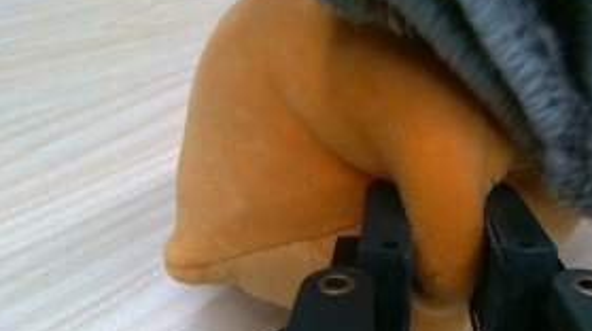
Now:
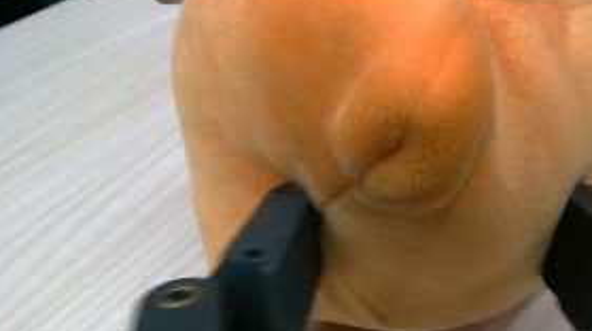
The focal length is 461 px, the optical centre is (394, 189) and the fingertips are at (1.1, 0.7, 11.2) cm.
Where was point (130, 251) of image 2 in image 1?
[76, 188]
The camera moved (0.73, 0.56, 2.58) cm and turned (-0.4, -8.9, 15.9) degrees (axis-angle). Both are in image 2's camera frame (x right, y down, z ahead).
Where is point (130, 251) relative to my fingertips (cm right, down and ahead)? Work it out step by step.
Same point in image 1: (76, 188)
Lens distortion: small
With the camera's turn undone = (76, 188) rotated by (0.4, 8.9, -15.9) degrees = (182, 255)
Disparity in x = 182 − 130 = 52 px
Pixels from centre = 182 − 394 = -212 px
Depth = (focal length × move right − pixels from centre × move ahead) / disparity = (461 × 0.73 − (-212) × 2.58) / 52 = (336.53 − (-546.96)) / 52 = 883.49 / 52 = 17.0 cm
Right of the camera = (x − centre x) × depth / focal length = (130 − 394) × 17.0 / 461 = -9.7 cm
Down from the camera = (y − centre y) × depth / focal length = (251 − 189) × 17.0 / 461 = 2.3 cm
From the fingertips = (right, down, depth) − fingertips = (-9.7, 2.3, 17.0) − (1.1, 0.7, 11.2) = (-10.8, 1.6, 5.8) cm
Would closing now pinch that exact spot? no
